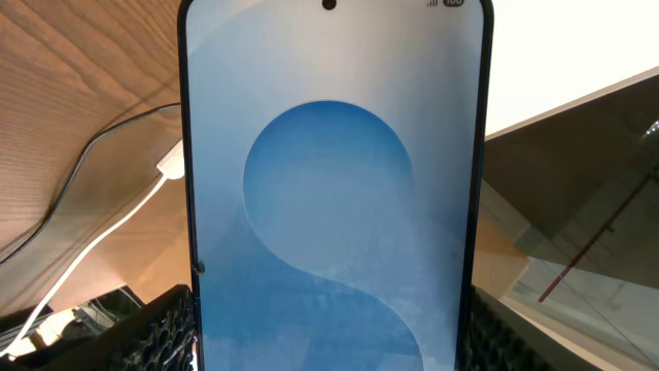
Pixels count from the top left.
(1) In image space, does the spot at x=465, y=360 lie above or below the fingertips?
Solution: below
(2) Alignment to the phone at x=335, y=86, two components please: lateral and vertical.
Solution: right by 0.002 m, then up by 0.058 m
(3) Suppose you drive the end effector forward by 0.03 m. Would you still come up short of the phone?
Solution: no
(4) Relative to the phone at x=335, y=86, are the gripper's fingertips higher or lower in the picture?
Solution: lower
